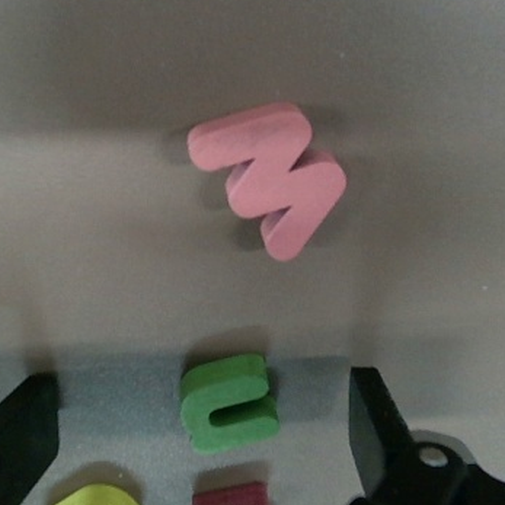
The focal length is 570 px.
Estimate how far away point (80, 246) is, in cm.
12.8
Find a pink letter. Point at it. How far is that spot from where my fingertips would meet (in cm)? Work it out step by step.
Where the fingertips would meet: pixel (202, 384), depth ≈ 16.4 cm
Pink letter: pixel (269, 179), depth ≈ 12.0 cm
Forward = object depth - fingertip depth = 12.0 - 16.4 = -4.4 cm
Right of the fingertips ≈ 1.7 cm
Down from the fingertips ≈ -6.0 cm
Straight-line distance = √(forward² + right² + down²) = √((-4.4)² + 1.7² + (-6.0)²) = 7.6 cm
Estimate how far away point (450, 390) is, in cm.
15.8
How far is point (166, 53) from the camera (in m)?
0.114
